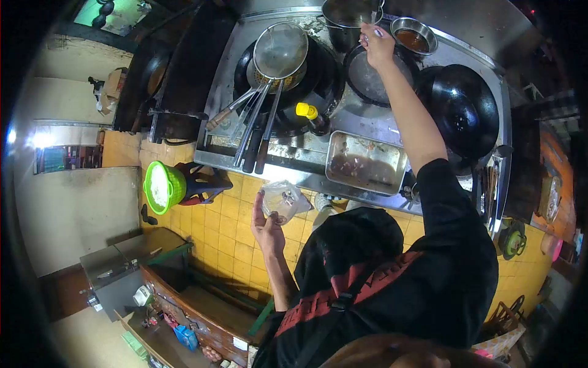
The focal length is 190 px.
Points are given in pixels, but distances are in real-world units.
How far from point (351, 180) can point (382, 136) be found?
208 millimetres

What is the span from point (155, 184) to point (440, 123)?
1643 mm

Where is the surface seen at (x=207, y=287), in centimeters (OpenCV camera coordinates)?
(-100.2, 111.1, 165.1)

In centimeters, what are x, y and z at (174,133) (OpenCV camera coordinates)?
(-54.1, -22.0, 65.8)

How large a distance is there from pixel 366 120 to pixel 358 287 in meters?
0.591

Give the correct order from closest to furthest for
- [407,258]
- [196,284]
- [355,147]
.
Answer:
[407,258], [355,147], [196,284]

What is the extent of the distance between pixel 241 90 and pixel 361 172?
556mm

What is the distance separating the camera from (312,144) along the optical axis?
706 mm

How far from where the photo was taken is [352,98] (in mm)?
657

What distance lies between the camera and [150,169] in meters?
1.010

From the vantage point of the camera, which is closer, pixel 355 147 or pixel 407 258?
pixel 407 258

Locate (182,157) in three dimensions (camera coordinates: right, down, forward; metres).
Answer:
(-1.223, -0.291, 1.670)

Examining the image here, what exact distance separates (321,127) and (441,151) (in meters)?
0.331

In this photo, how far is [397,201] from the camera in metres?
0.607

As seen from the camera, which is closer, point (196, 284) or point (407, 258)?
point (407, 258)

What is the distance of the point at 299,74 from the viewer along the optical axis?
650 mm

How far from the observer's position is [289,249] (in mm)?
1508

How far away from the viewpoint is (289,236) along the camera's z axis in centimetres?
149.1

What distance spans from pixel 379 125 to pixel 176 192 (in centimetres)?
119.9

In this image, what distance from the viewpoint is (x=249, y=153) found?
1.990 feet

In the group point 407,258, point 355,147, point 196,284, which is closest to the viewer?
point 407,258

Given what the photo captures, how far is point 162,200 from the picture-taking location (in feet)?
3.583
